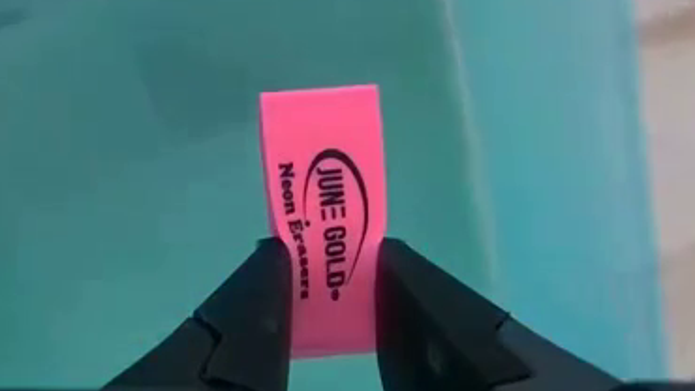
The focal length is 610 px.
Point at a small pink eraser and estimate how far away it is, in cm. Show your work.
Pixel: (322, 123)
Edges: (318, 90), (337, 355)
Apparent span = sqrt((337 - 318)^2 + (355 - 90)^2) = 266 px
True span ≈ 4.4 cm
Distance = focal length * true span / apparent span = 610 * 4.4 / 266 = 10.1 cm
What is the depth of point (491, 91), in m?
0.175
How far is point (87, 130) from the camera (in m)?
0.166
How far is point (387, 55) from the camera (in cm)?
16.8
